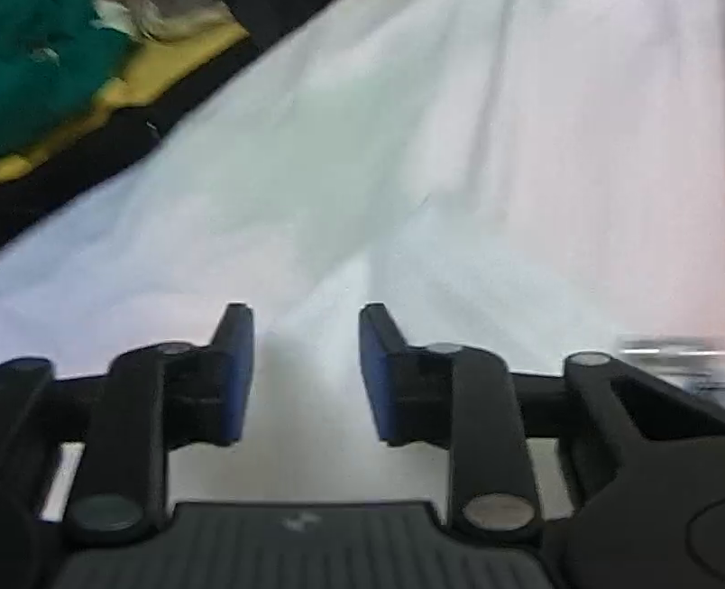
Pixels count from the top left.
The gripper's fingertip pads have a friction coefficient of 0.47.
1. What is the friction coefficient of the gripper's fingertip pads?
The fingertip pads have a friction coefficient of 0.47.
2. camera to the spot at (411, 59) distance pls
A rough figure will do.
12 inches.
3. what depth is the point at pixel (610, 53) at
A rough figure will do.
10 inches.
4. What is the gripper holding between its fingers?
Nothing, it is open and empty.
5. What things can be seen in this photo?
A black gripper, a large pale cloth, some green and yellow material at the top left, and a blurry shiny object at the right edge.
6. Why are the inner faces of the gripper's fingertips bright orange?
They aren't orange; the inner faces of the fingertips are blue.
